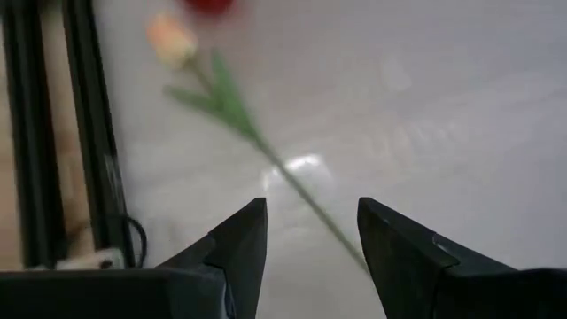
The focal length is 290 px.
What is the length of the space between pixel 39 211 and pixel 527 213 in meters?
0.435

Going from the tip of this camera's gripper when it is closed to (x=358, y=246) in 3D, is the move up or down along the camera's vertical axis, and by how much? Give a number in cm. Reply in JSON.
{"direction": "down", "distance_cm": 5.6}

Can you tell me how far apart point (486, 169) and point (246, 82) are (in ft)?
0.807

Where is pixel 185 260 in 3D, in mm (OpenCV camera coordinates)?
(-22, 21, 61)

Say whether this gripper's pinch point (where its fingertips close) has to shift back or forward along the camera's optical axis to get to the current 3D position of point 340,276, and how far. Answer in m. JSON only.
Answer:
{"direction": "forward", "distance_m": 0.139}

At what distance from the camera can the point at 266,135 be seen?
0.909 ft

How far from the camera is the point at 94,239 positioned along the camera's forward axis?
24.5cm

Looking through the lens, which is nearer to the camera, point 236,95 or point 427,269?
point 427,269

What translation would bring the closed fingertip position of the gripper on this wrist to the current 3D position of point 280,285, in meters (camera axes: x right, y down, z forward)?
(-0.015, 0.088, 0.138)

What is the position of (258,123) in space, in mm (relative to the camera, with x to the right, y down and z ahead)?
(-27, -38, 280)

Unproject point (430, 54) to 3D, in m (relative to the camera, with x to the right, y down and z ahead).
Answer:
(0.149, -0.112, 0.294)

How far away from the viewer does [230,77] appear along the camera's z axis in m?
0.291

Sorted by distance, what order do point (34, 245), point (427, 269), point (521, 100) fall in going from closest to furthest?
1. point (427, 269)
2. point (34, 245)
3. point (521, 100)

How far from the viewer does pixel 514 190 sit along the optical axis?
26.4 cm

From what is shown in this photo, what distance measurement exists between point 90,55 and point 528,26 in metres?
0.454

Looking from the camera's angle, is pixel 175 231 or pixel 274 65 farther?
pixel 274 65

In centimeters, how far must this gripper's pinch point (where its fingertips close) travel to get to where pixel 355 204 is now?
16.3

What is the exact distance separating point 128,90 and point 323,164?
0.210 m

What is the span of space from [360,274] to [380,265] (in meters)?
0.179

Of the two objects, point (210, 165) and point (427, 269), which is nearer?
point (427, 269)

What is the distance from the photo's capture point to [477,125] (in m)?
0.278

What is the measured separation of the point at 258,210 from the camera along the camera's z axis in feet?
0.305

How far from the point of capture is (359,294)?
0.245 metres

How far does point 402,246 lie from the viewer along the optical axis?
0.072 m

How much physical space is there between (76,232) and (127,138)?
94mm

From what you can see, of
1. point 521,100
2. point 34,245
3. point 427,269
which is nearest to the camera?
point 427,269

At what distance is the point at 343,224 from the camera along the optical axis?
258 mm
